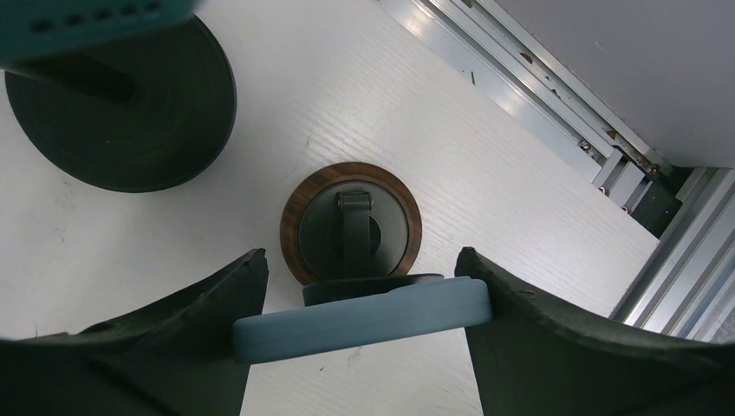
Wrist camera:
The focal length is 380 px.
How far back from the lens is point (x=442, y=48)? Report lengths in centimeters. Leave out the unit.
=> 26.5
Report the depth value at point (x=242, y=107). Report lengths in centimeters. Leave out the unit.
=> 23.0
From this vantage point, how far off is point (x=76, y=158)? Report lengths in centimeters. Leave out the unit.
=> 20.7
